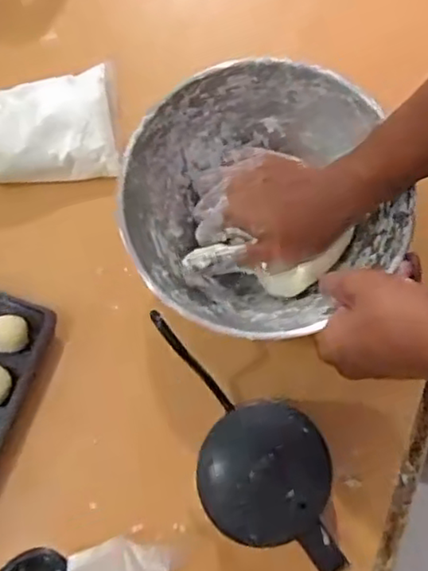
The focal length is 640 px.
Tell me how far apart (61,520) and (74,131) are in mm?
308

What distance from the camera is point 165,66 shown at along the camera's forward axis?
3.311 feet

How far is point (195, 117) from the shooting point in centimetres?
52.7

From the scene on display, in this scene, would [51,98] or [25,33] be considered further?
[25,33]

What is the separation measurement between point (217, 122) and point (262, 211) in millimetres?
106

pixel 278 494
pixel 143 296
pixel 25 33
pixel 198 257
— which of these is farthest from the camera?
pixel 25 33

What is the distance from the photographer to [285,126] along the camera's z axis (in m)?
0.541

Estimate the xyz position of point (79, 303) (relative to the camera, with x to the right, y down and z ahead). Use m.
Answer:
(-0.110, 0.013, 0.541)

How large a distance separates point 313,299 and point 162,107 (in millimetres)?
193

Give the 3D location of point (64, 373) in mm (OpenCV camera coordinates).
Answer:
(-118, 68, 534)

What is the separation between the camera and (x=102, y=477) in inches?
20.45

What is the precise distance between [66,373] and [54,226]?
0.124 metres

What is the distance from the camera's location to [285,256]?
1.607ft

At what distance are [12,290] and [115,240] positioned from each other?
92mm

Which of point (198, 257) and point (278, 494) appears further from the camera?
point (198, 257)

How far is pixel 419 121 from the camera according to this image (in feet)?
1.279

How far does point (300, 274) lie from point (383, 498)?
18.1 centimetres

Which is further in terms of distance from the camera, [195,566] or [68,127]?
[68,127]

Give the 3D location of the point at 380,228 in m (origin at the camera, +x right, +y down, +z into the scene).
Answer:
(0.134, -0.045, 0.501)

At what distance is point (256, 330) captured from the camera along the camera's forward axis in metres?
0.457

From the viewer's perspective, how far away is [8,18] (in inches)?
24.35

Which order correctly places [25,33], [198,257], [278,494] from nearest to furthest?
[278,494] < [198,257] < [25,33]

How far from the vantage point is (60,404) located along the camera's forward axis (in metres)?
0.531
